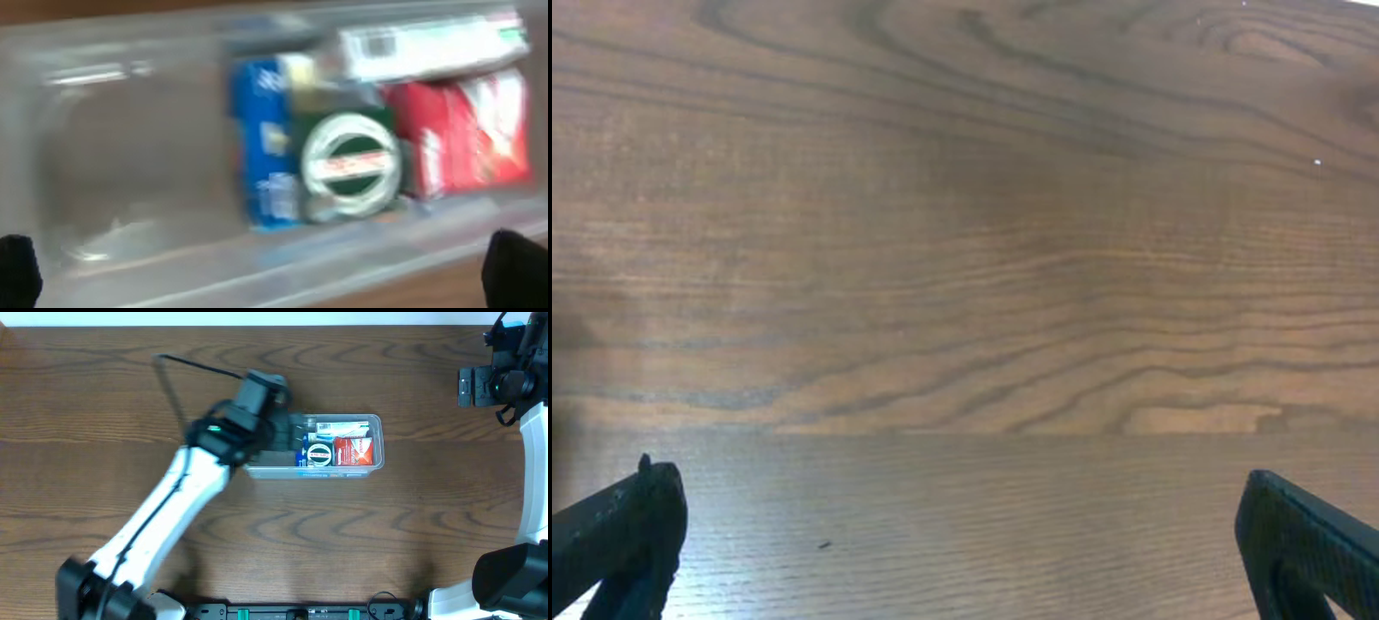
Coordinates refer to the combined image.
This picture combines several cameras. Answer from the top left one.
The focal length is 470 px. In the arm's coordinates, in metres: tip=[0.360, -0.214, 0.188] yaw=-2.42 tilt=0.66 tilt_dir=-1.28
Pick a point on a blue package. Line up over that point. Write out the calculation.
Blue package: pixel (257, 142)
Spot straight below the gripper: (143, 188)
Error right in the picture ≈ 0.061 m
Error up in the picture ≈ 0.027 m
Picture right, in the arm's axes = (cos(yaw), sin(yaw)) = (cos(-2.42), sin(-2.42)) = (-0.751, -0.661)
Picture up, in the arm's axes = (-sin(yaw), cos(yaw)) = (0.661, -0.751)
Move = error right * picture right + error up * picture up = 0.061 * (-0.751, -0.661) + 0.027 * (0.661, -0.751) = (-0.028, -0.061) m
New position = tip + move = (0.360, -0.214) + (-0.028, -0.061) = (0.332, -0.275) m
Length of the move = sqrt((-0.028)^2 + (-0.061)^2) = 0.067 m
Already lined up (within 0.02 m)? 0.067 >= 0.02, so no
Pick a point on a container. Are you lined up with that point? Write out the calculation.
Container: pixel (0, 119)
Spot straight below the gripper: (143, 188)
Error right in the picture ≈ -0.081 m
Error up in the picture ≈ 0.038 m
Picture right, in the arm's axes = (cos(yaw), sin(yaw)) = (cos(-2.42), sin(-2.42)) = (-0.751, -0.661)
Picture up, in the arm's axes = (-sin(yaw), cos(yaw)) = (0.661, -0.751)
Move = error right * picture right + error up * picture up = -0.081 * (-0.751, -0.661) + 0.038 * (0.661, -0.751) = (0.086, 0.025) m
New position = tip + move = (0.360, -0.214) + (0.086, 0.025) = (0.446, -0.189) m
Length of the move = sqrt(0.086^2 + 0.025^2) = 0.090 m
Lined up (within 0.02 m)? 0.090 >= 0.02, so no
